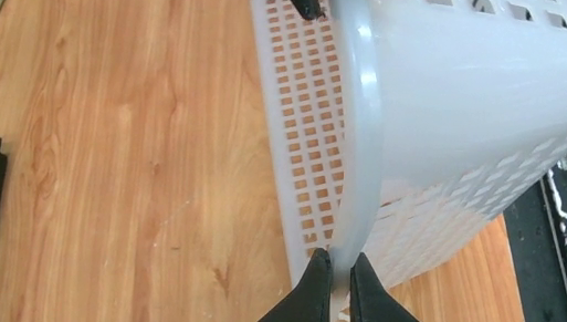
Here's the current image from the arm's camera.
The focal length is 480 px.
<question>Please tell me the depth of the spot at pixel x=31, y=232 as seen from the camera.</question>
<answer>About 41 centimetres.</answer>
<question>Please tell me the depth of the spot at pixel x=52, y=118 as seen from the camera.</question>
<answer>About 45 centimetres.</answer>
<question>Please tell me the depth of the spot at pixel x=403, y=284 as seen from the camera.</question>
<answer>About 31 centimetres.</answer>
<question>Please tell me the depth of the spot at pixel x=44, y=251 as seen from the camera.</question>
<answer>About 40 centimetres.</answer>
<question>Please tell me the depth of the spot at pixel x=169, y=286 as seen from the camera.</question>
<answer>About 36 centimetres.</answer>
